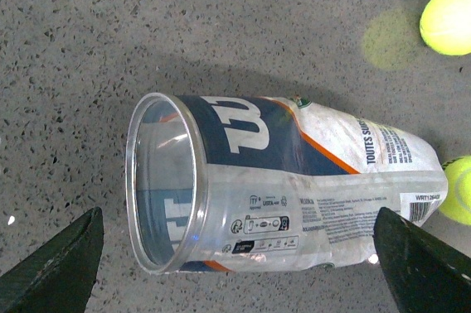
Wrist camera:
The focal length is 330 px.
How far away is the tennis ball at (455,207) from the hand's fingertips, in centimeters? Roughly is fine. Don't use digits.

thirty-two centimetres

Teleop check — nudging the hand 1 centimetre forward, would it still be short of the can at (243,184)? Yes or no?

yes

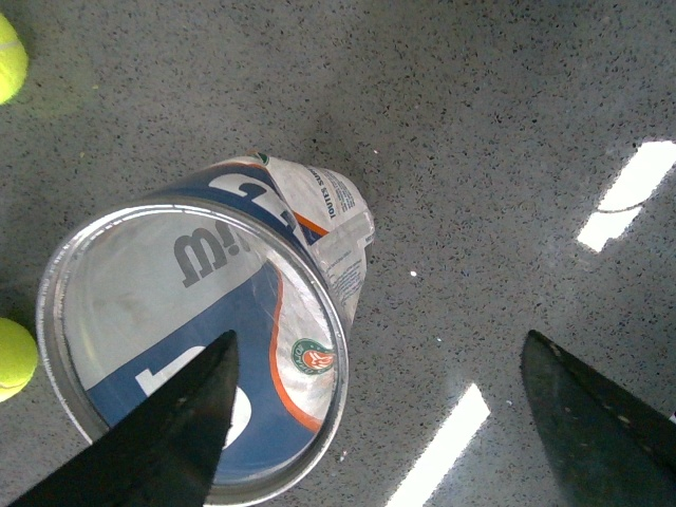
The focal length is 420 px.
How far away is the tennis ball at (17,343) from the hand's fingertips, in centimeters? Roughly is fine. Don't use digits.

thirty-four centimetres

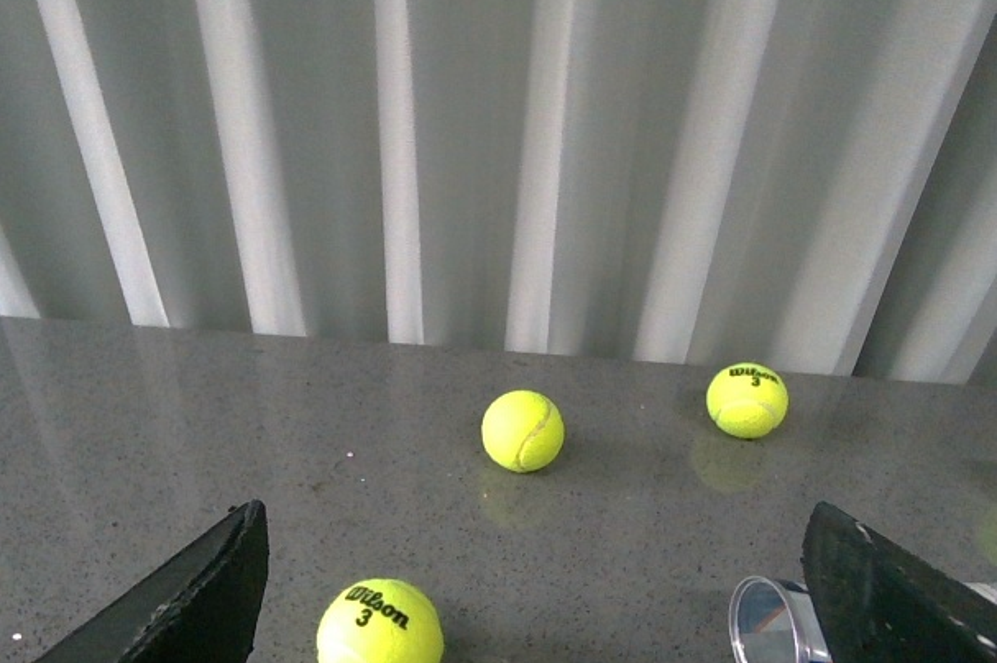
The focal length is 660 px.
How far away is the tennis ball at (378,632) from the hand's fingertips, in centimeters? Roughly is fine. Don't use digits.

twenty-six centimetres

